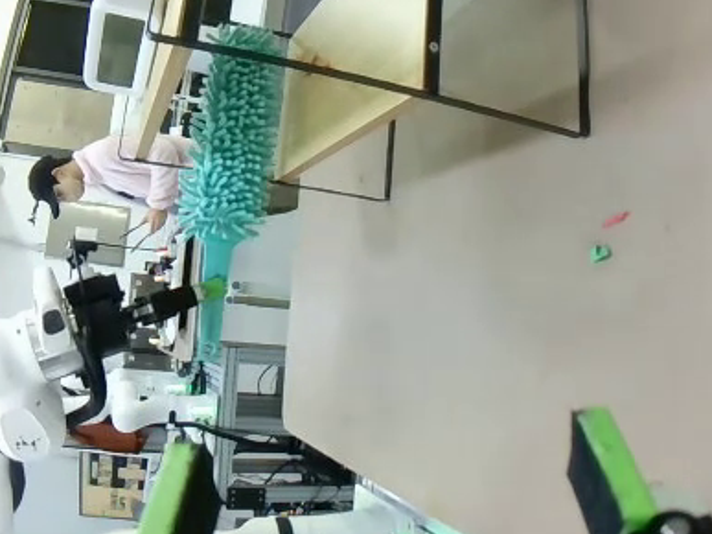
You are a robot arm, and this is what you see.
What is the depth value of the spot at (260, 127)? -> The range from the camera to the spot at (260, 127) is 77.3 centimetres.
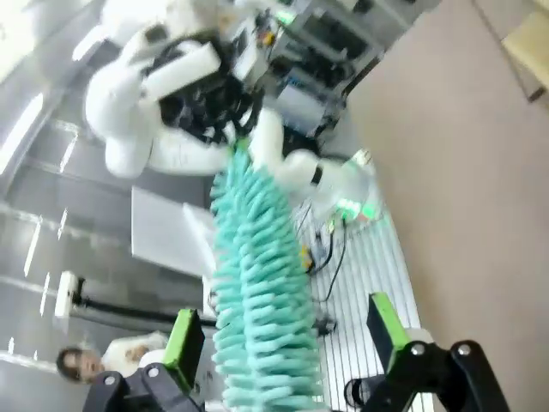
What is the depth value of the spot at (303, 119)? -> The range from the camera to the spot at (303, 119) is 231.1 centimetres.
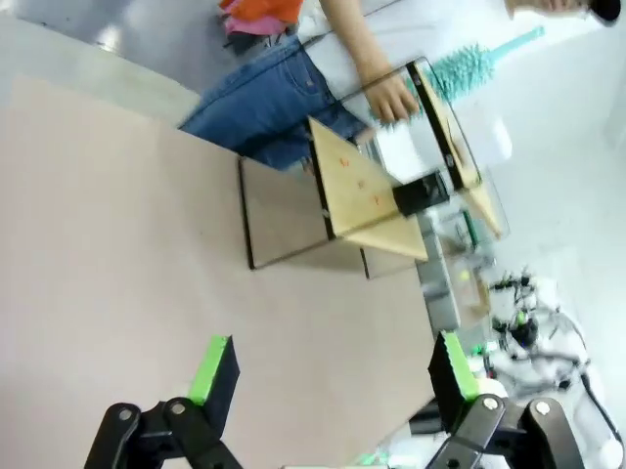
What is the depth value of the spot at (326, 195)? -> The range from the camera to the spot at (326, 195) is 48.4 centimetres.
